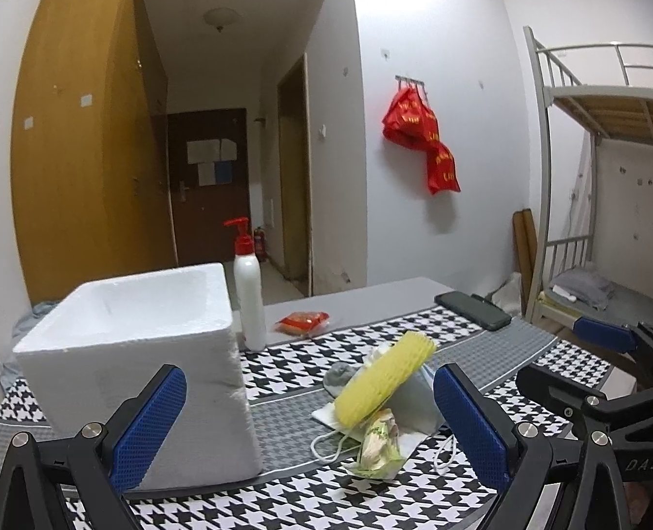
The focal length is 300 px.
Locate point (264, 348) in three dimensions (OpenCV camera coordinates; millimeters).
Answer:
(-97, 131, 453)

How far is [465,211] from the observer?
1768 mm

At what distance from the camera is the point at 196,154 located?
3389 mm

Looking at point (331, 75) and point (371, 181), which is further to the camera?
point (331, 75)

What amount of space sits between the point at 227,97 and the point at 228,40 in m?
1.10

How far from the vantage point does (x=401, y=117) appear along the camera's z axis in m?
1.33

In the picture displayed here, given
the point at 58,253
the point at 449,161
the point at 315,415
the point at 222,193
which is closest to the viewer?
the point at 315,415

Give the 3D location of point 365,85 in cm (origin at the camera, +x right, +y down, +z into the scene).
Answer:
(21.0, -91.8, 133.1)

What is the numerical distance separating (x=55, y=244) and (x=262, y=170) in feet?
9.39

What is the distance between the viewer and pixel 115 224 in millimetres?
1231

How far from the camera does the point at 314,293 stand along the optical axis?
245.4 centimetres

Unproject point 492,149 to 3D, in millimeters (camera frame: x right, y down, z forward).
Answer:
(1166, -817, 1764)

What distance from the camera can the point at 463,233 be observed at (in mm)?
1795

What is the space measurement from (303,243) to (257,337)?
2.60 meters

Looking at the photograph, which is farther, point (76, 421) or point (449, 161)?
point (449, 161)

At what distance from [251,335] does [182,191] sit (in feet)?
11.81

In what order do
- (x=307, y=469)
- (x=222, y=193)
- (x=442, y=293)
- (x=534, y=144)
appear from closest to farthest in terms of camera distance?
(x=307, y=469) → (x=442, y=293) → (x=534, y=144) → (x=222, y=193)

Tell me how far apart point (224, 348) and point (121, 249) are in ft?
5.00

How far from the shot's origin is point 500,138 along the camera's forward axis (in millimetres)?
1782

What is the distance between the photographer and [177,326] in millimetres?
180

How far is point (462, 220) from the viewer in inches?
69.69

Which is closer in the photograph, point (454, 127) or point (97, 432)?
point (97, 432)

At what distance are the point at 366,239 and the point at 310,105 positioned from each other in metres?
1.17
